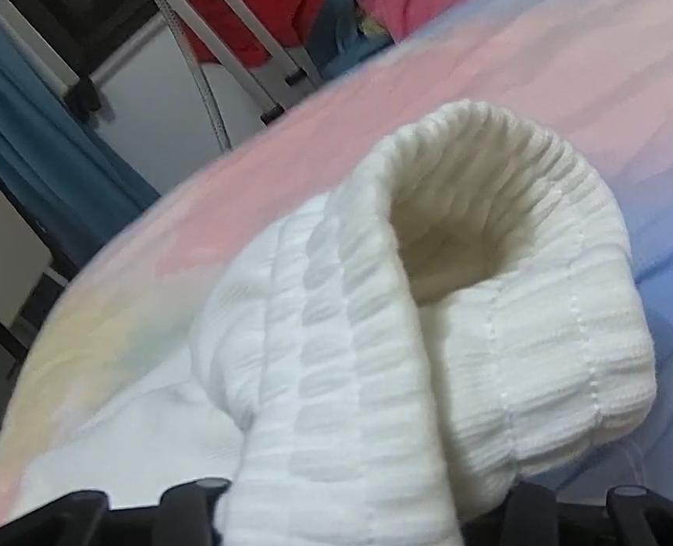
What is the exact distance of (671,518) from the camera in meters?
0.072

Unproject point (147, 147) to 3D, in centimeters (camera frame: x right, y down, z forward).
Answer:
(-62.9, -43.0, 185.8)

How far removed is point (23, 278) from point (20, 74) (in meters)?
0.717

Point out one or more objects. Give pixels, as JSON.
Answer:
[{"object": "white knit garment", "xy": [421, 335]}]

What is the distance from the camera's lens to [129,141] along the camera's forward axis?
6.057 ft

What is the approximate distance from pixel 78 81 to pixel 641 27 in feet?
5.883

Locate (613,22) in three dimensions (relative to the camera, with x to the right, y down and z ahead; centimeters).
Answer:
(21.4, -20.4, 39.4)

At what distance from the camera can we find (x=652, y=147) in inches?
11.15

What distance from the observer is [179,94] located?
1.770 meters

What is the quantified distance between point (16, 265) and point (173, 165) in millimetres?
684

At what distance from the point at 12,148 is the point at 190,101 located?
0.641 meters

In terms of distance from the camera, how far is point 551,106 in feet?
1.194

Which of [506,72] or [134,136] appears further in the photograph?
[134,136]

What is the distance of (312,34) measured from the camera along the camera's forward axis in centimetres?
132.4

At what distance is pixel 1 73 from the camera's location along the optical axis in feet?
5.190

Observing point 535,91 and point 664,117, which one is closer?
point 664,117

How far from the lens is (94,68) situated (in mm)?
1757

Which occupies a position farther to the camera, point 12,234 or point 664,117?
point 12,234
